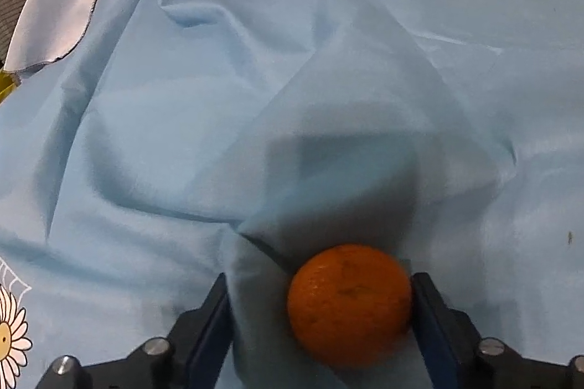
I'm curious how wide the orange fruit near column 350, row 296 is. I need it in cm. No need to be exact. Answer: 4 centimetres
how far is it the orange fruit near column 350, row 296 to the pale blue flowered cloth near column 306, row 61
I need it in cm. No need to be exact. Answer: 11 centimetres
